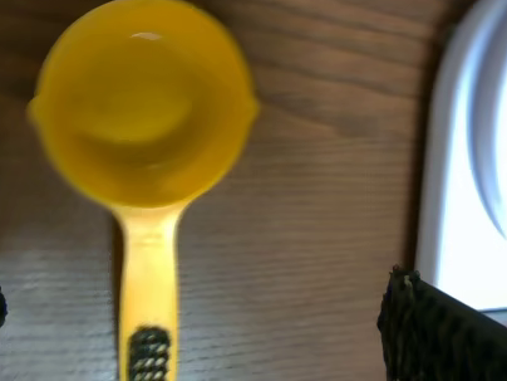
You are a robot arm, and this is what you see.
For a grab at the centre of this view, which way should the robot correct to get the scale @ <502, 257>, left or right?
Right
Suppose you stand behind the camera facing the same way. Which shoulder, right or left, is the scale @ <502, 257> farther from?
Left
